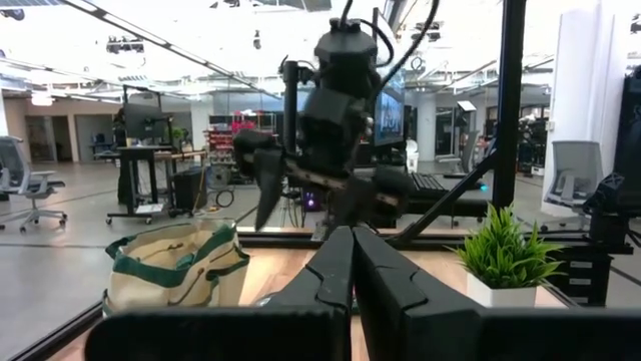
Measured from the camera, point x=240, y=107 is 15.9 ft away.
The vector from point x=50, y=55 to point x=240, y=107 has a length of 8.8 ft.
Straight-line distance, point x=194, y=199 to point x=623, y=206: 12.4 ft.
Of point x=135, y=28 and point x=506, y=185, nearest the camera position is point x=506, y=185.
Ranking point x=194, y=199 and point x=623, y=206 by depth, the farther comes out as point x=194, y=199.
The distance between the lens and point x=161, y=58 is 15.3 ft.
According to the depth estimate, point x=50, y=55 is 14.8 ft from the camera.
